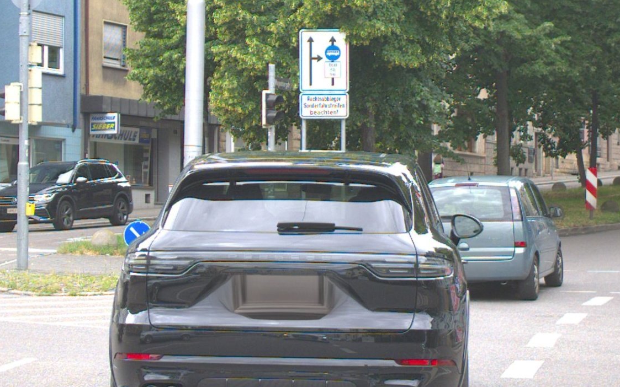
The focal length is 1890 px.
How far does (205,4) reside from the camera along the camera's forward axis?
36.6m

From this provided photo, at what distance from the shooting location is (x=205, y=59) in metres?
36.7

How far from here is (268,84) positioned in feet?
115

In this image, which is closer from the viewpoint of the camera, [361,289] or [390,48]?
[361,289]

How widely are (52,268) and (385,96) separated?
26.0 ft

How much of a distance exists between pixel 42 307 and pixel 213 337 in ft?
45.0

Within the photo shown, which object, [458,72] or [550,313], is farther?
[458,72]

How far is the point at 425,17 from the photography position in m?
35.0

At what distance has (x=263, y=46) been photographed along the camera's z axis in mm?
35074

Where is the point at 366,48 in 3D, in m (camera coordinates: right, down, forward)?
(1.00, -2.57, 33.68)

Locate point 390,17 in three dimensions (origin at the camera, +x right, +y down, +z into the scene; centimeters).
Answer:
(145, -317, 3443)

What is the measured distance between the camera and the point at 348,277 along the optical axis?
9.35 meters

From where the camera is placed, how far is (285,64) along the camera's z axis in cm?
3432

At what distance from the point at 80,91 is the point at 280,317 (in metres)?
43.0

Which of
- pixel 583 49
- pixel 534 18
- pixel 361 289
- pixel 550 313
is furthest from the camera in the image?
pixel 583 49

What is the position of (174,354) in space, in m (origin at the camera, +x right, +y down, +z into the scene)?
(-0.68, 0.81, 9.54)

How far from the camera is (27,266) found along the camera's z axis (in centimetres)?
3139

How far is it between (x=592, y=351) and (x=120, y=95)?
3932cm

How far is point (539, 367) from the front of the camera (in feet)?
52.7

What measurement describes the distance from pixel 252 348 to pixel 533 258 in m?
14.5

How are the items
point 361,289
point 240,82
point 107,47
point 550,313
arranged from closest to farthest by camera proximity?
point 361,289 → point 550,313 → point 240,82 → point 107,47

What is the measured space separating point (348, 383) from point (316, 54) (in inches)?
970

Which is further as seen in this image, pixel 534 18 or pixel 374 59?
pixel 534 18
